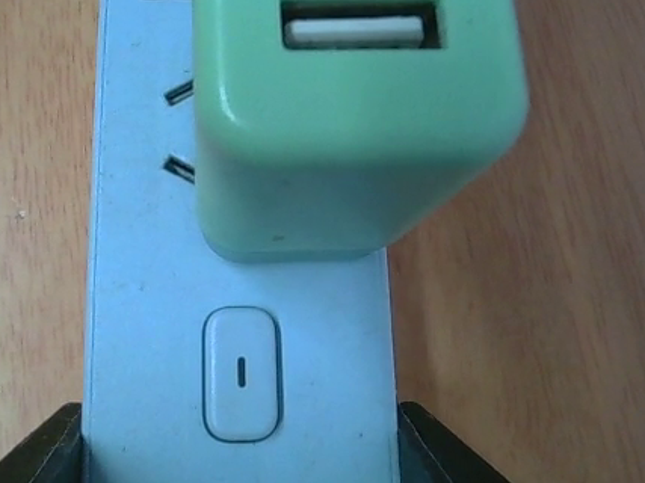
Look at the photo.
If something were placed exactly halfway between the socket strip at (153,320) and the green plug at (354,94), would it appear to the right of the socket strip at (153,320)?
yes
If the photo were rotated 90 degrees clockwise, would the socket strip at (153,320) appear below or above the green plug at (354,94)?
above
If objects were handed over in order from the top of the image to the bottom, which of the green plug at (354,94) or the rocker switch at (242,375) would be handed over last?
the rocker switch
